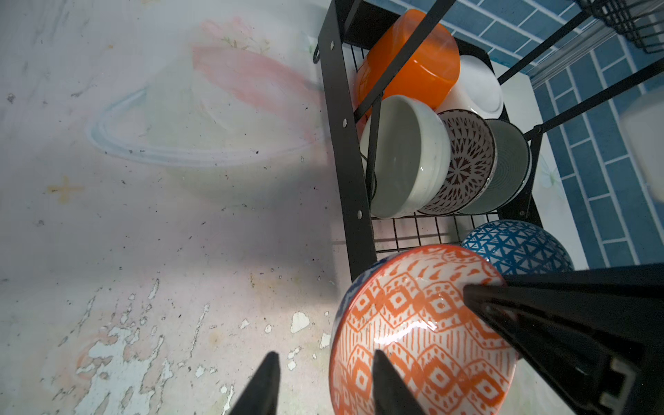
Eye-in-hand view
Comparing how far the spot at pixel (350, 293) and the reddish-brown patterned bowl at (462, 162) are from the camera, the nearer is the spot at pixel (350, 293).
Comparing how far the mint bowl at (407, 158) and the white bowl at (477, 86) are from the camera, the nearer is the mint bowl.
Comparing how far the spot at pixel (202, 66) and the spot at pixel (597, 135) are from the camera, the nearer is the spot at pixel (202, 66).
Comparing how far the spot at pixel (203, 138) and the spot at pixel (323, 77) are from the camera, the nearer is the spot at pixel (203, 138).
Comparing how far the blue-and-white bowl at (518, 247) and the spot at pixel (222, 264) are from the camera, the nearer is the spot at pixel (222, 264).
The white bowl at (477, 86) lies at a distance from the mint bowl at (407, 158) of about 21.7 cm.
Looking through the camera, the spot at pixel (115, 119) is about 22.0 cm away.
